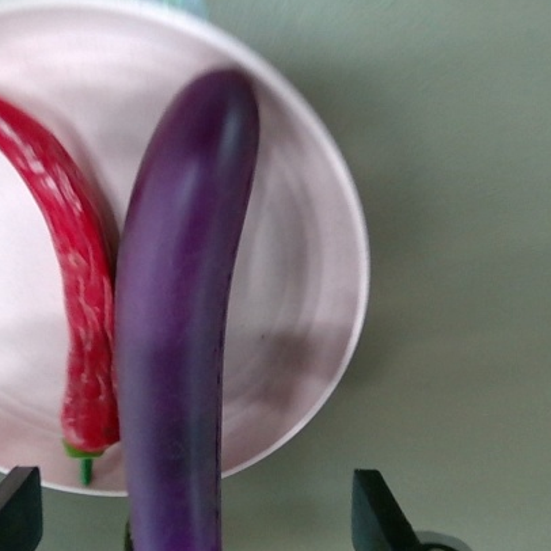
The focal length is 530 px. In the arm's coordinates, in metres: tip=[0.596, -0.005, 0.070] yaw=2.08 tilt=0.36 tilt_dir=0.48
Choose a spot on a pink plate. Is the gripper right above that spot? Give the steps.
Pink plate: at (323, 291)
Going straight down, the gripper lands at: (202, 441)
Error right in the picture ≈ 0.046 m
Error up in the picture ≈ 0.035 m
Picture right, in the arm's axes = (cos(yaw), sin(yaw)) = (cos(2.08), sin(2.08)) = (-0.487, 0.873)
Picture up, in the arm's axes = (-sin(yaw), cos(yaw)) = (-0.873, -0.487)
Move = error right * picture right + error up * picture up = 0.046 * (-0.487, 0.873) + 0.035 * (-0.873, -0.487) = (-0.053, 0.023) m
Goal = tip + move = (0.596, -0.005) + (-0.053, 0.023) = (0.543, 0.018) m
Distance to move = sqrt((-0.053)^2 + 0.023^2) = 0.058 m
Lined up (within 0.02 m)? 0.058 >= 0.02, so no
